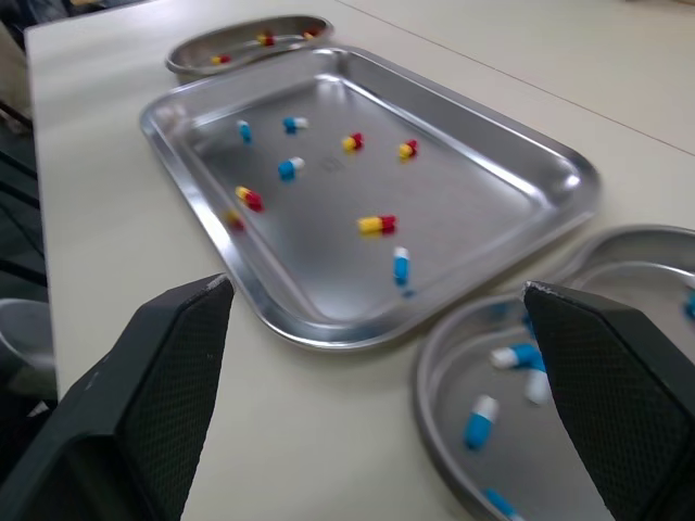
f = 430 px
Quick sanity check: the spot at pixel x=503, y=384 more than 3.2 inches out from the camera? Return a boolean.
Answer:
True
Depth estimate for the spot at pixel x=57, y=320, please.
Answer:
9.2 inches.
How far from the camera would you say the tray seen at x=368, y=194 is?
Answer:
11.0 inches.
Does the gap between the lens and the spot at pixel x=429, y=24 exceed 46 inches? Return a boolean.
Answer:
False
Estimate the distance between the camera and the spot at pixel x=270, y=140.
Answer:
13.4 inches.
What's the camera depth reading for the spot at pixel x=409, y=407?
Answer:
6.9 inches.
